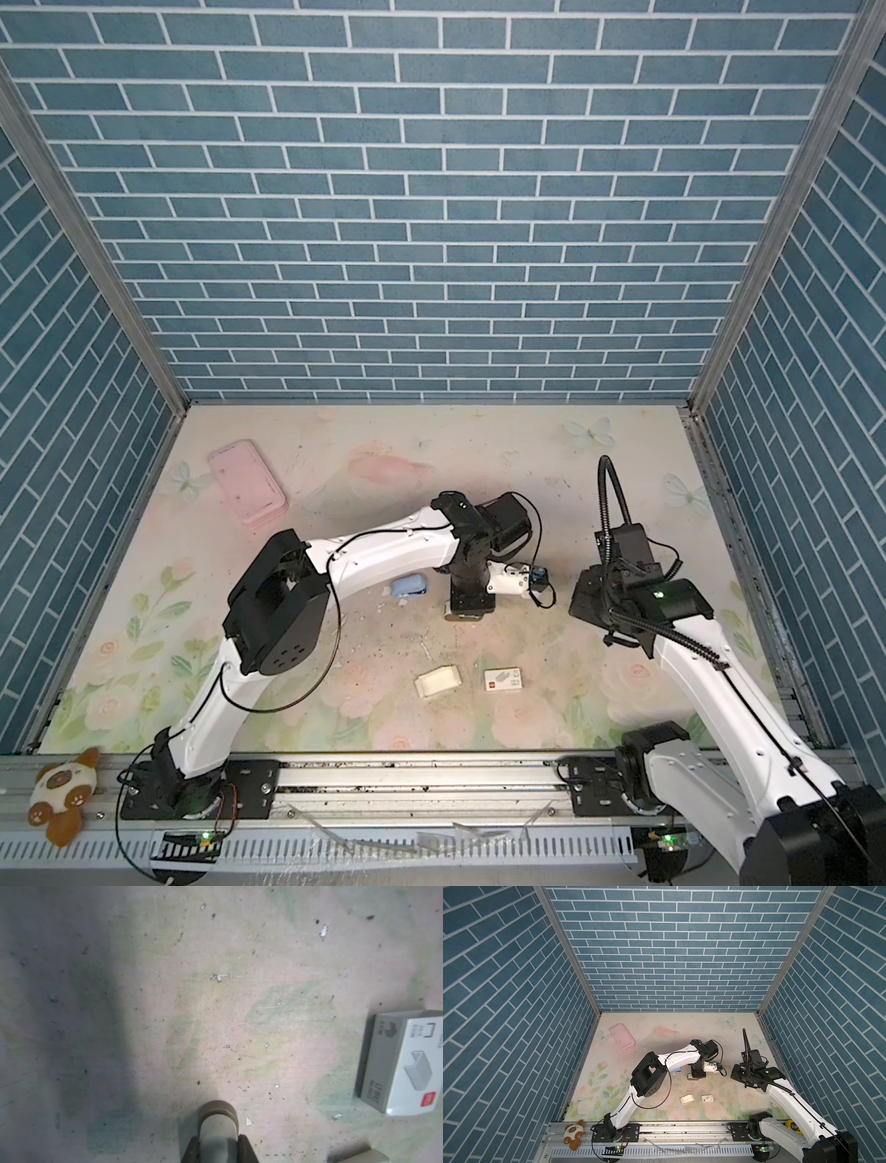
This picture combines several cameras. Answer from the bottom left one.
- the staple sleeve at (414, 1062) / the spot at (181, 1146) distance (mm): 148
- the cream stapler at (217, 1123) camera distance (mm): 90
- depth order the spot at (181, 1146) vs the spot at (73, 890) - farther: spot at (181, 1146)
